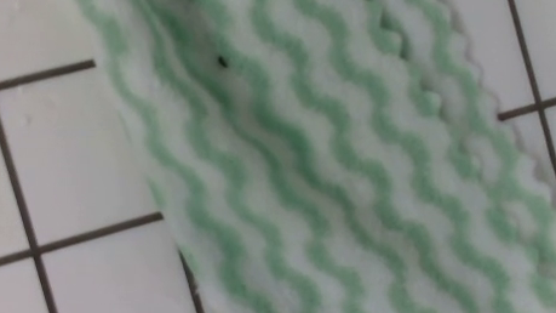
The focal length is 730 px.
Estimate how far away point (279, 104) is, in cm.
21.8
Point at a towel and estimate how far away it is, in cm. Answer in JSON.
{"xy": [314, 142], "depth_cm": 22.0}
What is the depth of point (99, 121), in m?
0.212
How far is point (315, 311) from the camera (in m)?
0.220
